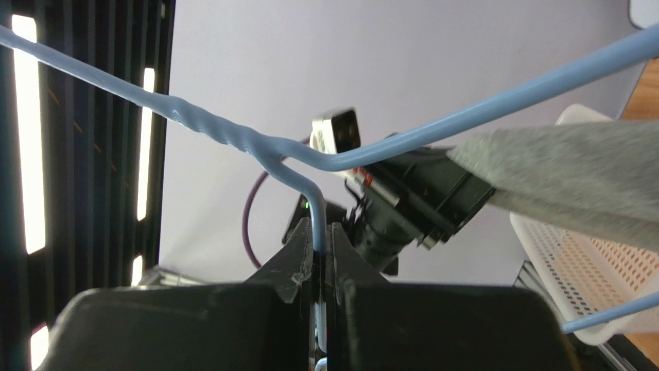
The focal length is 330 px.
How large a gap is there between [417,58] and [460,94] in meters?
0.120

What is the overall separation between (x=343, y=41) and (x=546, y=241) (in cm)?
58.9

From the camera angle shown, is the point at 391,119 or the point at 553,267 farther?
the point at 391,119

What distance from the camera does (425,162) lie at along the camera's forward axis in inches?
10.96

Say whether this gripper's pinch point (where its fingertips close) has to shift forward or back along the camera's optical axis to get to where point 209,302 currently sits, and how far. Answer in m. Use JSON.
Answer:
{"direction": "back", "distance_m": 0.116}

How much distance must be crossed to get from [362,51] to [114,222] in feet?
8.521

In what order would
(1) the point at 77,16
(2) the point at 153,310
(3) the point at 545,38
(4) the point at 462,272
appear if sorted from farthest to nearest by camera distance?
1. (1) the point at 77,16
2. (4) the point at 462,272
3. (3) the point at 545,38
4. (2) the point at 153,310

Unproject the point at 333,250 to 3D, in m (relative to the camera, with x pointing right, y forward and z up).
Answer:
(0.002, 0.101, -0.020)

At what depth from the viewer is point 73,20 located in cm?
203.7

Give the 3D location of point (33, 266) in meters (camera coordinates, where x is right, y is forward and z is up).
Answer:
(-1.674, 1.886, -0.469)

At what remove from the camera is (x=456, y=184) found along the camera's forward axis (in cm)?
26.8

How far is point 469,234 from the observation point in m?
0.807

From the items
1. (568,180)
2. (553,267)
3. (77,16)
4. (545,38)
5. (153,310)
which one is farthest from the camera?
(77,16)

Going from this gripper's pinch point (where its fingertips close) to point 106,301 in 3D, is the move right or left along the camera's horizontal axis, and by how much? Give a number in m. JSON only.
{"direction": "left", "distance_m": 0.022}

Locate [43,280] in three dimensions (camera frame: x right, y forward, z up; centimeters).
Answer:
(-165.9, 193.3, -56.6)

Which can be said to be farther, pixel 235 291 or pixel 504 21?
pixel 504 21

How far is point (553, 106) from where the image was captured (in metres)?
0.695

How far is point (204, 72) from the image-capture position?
30.54 inches

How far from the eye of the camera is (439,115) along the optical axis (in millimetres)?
738

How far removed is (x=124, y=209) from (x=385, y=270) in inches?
109.73

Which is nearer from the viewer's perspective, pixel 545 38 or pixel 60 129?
pixel 545 38

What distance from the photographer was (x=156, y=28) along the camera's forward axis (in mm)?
2515

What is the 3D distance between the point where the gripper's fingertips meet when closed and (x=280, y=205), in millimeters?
717

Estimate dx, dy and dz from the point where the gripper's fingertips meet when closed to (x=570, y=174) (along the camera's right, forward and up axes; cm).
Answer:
(16.7, 7.4, 2.4)

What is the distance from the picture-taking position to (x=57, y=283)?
2.041 m

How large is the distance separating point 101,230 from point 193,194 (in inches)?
77.91

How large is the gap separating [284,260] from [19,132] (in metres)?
2.175
